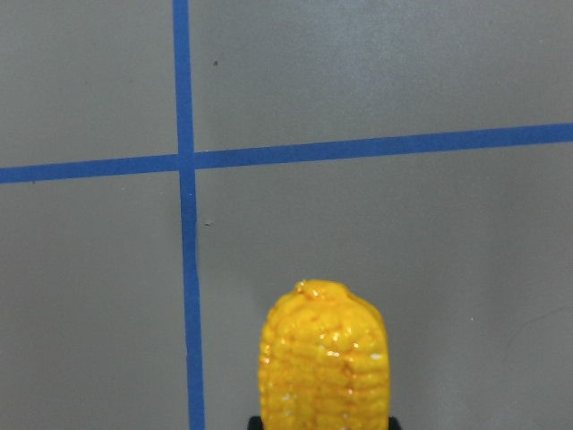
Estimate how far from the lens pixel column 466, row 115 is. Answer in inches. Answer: Approx. 9.0 inches.
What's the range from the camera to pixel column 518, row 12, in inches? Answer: Approx. 8.8 inches.
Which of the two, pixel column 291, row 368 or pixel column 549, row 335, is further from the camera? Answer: Pixel column 549, row 335.
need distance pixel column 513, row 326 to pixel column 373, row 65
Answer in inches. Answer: Approx. 6.5 inches.
